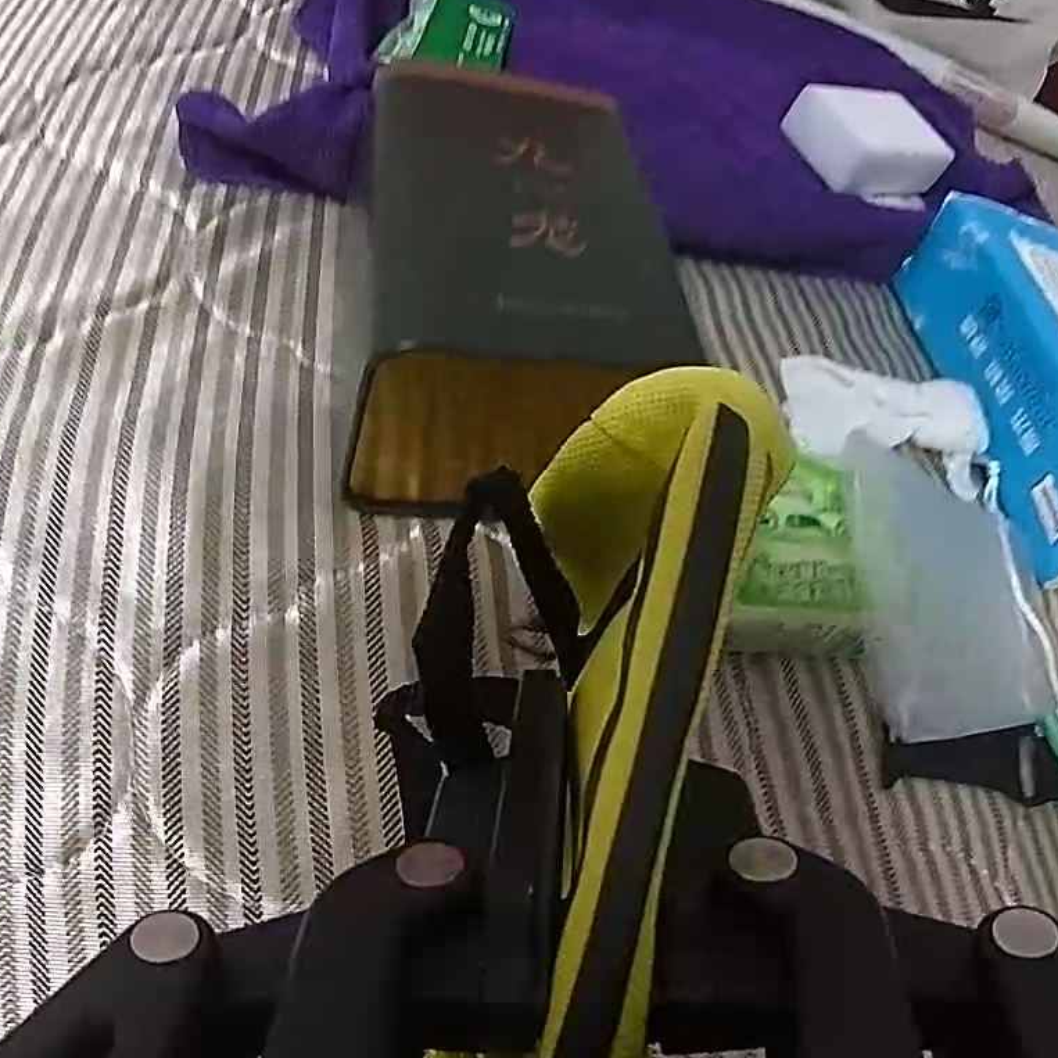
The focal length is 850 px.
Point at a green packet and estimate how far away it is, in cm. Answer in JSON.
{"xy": [796, 602], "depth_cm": 21.4}
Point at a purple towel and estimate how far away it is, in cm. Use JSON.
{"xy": [705, 70], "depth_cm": 41.0}
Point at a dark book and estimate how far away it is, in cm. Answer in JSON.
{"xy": [519, 251], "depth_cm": 18.8}
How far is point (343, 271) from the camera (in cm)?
25.5
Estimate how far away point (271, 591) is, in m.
0.19
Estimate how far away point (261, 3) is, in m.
0.33
